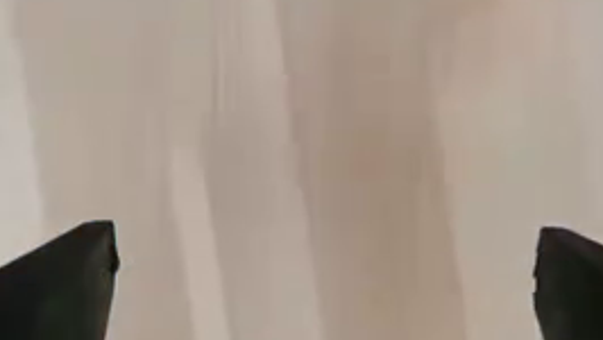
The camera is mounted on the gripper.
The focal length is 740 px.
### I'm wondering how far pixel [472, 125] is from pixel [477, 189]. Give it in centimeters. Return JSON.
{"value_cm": 2}

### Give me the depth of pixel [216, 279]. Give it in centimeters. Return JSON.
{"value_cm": 26}

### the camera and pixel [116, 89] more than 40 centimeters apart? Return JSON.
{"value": false}

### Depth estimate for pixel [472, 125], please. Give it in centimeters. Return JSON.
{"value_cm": 26}

